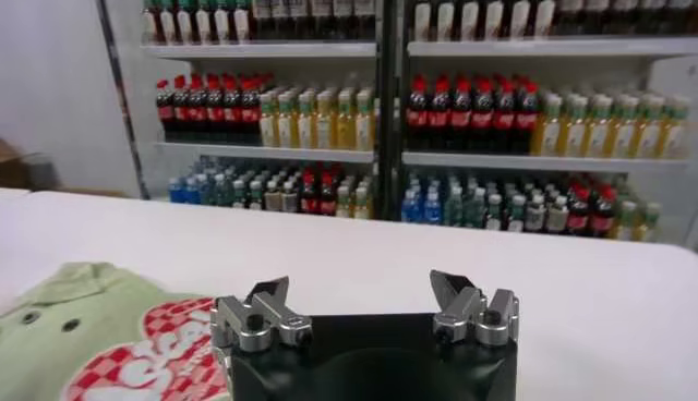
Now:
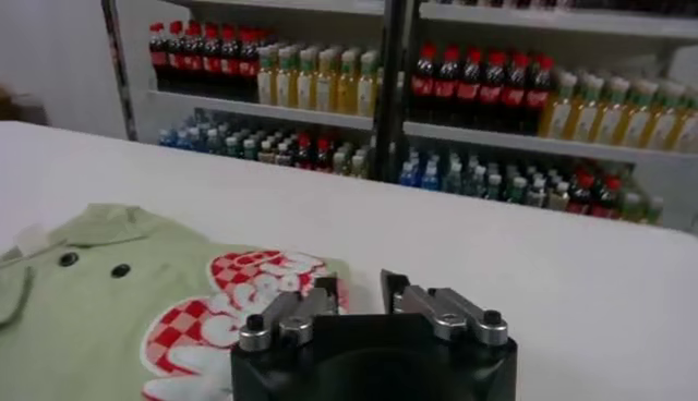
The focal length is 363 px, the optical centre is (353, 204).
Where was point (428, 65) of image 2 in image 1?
[420, 98]
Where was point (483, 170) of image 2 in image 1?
[483, 191]
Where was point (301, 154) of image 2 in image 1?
[307, 190]
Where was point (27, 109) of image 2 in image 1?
[36, 167]
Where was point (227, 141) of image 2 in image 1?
[234, 184]
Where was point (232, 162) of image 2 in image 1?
[251, 212]
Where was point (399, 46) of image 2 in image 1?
[391, 82]
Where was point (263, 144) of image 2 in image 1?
[269, 184]
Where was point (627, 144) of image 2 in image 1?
[617, 155]
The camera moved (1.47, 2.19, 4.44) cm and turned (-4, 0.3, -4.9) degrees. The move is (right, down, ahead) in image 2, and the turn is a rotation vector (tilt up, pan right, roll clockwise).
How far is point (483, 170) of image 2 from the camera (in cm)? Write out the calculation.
In image 1: (483, 191)
Lens distortion: small
Without the rotation = (483, 191) rotated by (4, -0.3, 4.9) degrees = (483, 177)
Parallax in y = 177 - 170 = 7 px, too small to triangulate
Estimated depth ~ 122.3 cm
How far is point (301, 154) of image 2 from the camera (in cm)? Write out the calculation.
In image 1: (307, 190)
Lens distortion: small
Without the rotation = (307, 190) rotated by (4, -0.3, 4.9) degrees = (307, 161)
Parallax in y = 161 - 154 = 7 px, too small to triangulate
Estimated depth ~ 132.7 cm
